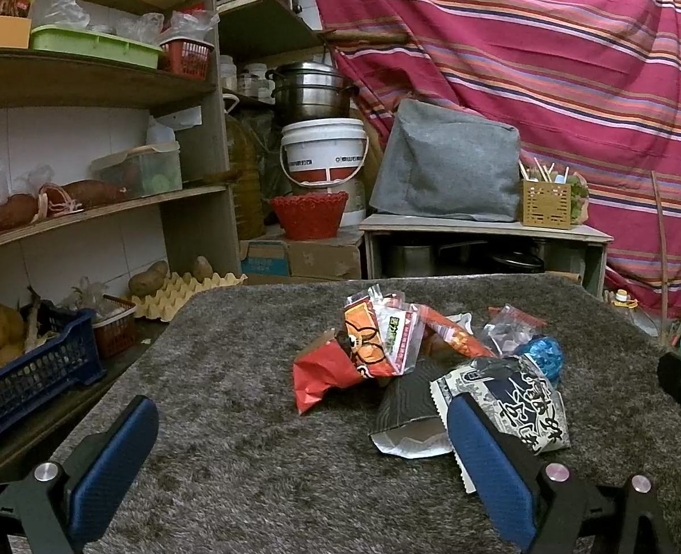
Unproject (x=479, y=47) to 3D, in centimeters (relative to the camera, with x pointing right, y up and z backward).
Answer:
(55.4, 87.4, -106.3)

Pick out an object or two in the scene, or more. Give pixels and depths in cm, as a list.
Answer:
- red-orange wrapper (352, 359): 29.0 cm
- blue crate (21, 382): 35.1 cm
- blue crumpled ball (543, 350): 29.1 cm
- grey shaggy table (244, 479): 22.9 cm
- black-and-white snack bag (523, 405): 23.4 cm

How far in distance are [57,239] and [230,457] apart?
733mm

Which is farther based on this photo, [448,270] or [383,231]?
[448,270]

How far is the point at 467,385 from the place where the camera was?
23.9 cm

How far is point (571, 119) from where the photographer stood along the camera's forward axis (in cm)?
105.7

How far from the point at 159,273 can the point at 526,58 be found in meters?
1.499

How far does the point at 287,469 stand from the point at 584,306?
51.0 cm

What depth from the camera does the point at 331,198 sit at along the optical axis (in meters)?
0.976

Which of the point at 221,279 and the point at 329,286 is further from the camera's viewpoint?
the point at 221,279

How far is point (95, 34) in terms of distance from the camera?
42.7cm

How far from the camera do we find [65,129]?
23.84 inches

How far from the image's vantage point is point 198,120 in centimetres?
87.3

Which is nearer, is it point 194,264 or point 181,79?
point 181,79

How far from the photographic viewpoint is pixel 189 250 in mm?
1004

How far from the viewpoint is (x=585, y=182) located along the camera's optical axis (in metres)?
1.013

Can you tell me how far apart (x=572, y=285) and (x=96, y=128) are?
1141 millimetres

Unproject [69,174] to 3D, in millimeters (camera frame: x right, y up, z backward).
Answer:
(-636, 263, -637)
